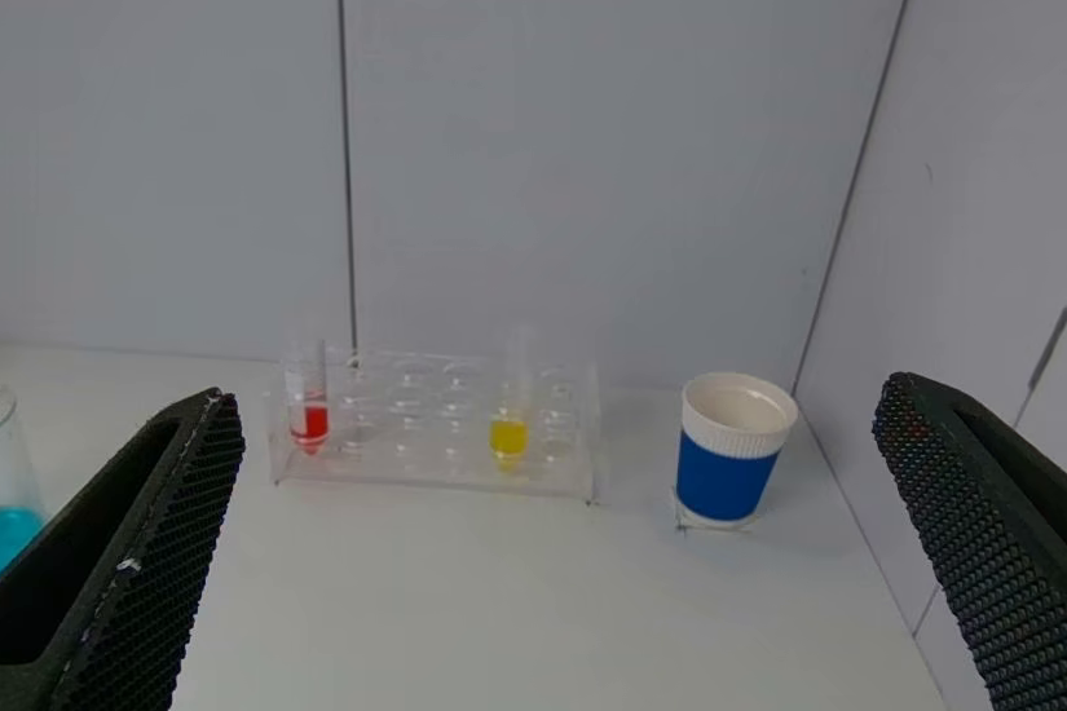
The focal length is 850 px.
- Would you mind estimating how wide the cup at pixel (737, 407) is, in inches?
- 2.5 in
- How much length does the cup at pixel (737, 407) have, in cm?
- 10.8 cm
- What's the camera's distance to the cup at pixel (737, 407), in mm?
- 585 mm
